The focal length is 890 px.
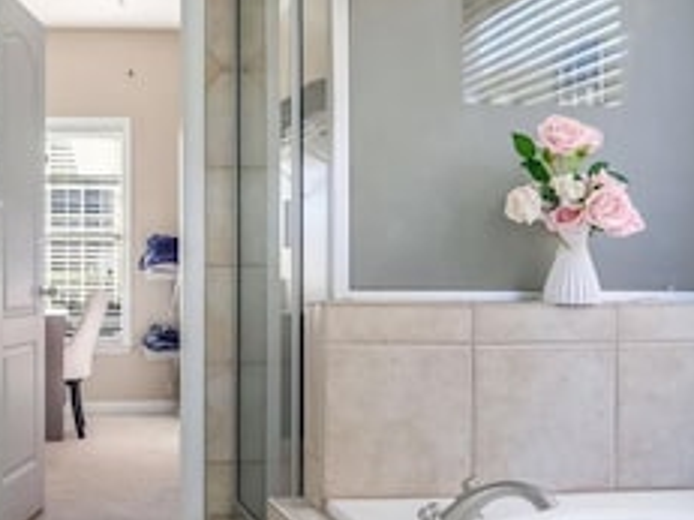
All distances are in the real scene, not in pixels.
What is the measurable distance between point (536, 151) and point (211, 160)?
1.20 metres

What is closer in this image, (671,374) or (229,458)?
(671,374)

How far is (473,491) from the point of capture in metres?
1.76

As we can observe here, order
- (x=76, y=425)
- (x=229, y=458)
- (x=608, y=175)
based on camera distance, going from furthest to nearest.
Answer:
1. (x=76, y=425)
2. (x=229, y=458)
3. (x=608, y=175)

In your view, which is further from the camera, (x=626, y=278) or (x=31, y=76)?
(x=31, y=76)

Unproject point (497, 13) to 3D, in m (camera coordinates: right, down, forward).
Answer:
(0.33, -0.58, 2.26)

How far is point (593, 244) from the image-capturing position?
2288mm

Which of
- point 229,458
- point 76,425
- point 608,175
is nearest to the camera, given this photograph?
point 608,175

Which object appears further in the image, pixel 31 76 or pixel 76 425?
pixel 76 425

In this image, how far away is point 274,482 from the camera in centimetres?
257

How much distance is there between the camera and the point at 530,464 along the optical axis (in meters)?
2.09

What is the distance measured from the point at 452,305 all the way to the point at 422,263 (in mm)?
138

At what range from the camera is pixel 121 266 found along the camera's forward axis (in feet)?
20.5

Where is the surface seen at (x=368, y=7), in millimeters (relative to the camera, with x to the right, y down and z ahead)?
(32, -586, 2157)

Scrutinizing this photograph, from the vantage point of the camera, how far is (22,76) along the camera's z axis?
3.14 meters

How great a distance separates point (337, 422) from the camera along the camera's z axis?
1982mm

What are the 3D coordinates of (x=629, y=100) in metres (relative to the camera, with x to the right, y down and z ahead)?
(0.63, -0.37, 2.34)

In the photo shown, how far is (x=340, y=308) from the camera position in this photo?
199cm

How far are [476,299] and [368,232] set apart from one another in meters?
0.29

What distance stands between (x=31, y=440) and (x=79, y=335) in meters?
1.95

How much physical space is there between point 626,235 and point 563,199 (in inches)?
9.3

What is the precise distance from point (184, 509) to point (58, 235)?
145 inches

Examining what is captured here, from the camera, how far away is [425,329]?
204 centimetres
